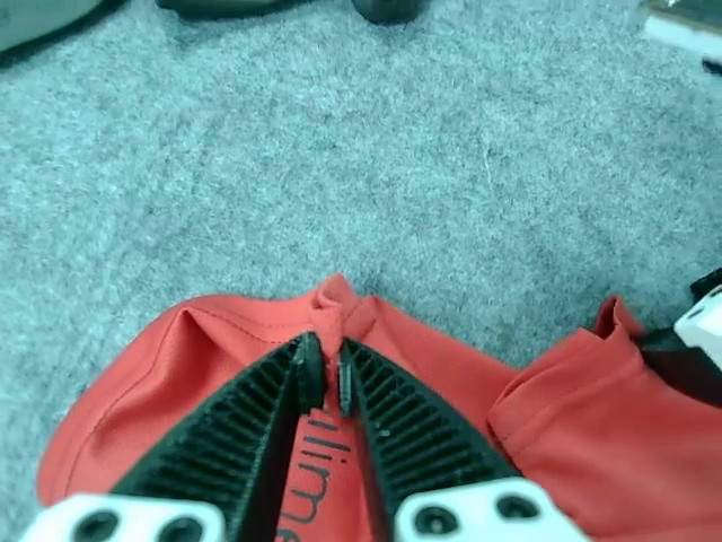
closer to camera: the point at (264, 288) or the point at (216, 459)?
point at (216, 459)
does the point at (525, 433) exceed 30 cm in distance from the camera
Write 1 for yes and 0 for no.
0
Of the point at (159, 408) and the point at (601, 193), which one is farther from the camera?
point at (601, 193)
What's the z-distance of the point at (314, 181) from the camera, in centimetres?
22.2
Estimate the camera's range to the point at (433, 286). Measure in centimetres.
21.9
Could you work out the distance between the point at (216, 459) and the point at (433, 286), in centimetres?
14.5
